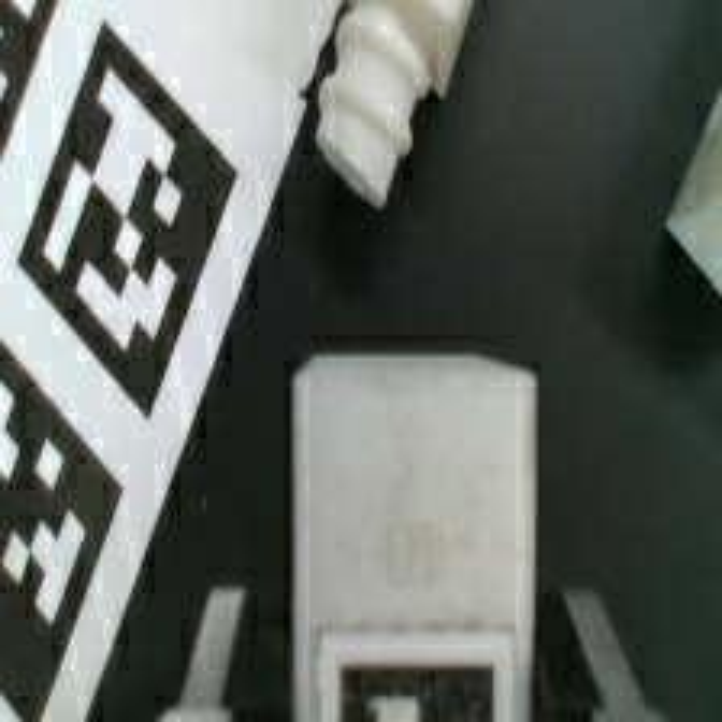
Q1. Please tell me the depth of the point at x=423, y=285 as seen from the camera. I need it in cm. Number only.
A1. 14.4

Q2. What's the depth to the point at x=201, y=256, in cm? Number only.
A2. 14.8

Q3. Looking at this photo, what's the depth of the point at x=539, y=378, in cm? Number only.
A3. 14.2

